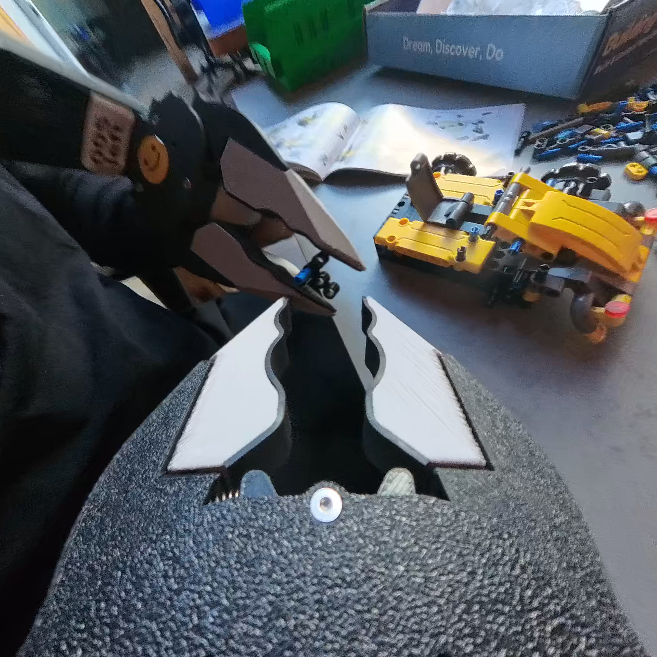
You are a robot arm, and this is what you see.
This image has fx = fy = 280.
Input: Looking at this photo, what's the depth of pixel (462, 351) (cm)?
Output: 16.9
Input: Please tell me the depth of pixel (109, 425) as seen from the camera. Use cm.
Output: 18.8
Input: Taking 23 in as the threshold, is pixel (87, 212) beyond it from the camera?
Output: Nope
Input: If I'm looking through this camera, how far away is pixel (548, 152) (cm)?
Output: 23.2
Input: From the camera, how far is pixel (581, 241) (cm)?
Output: 13.7
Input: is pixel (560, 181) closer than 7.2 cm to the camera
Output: Nope
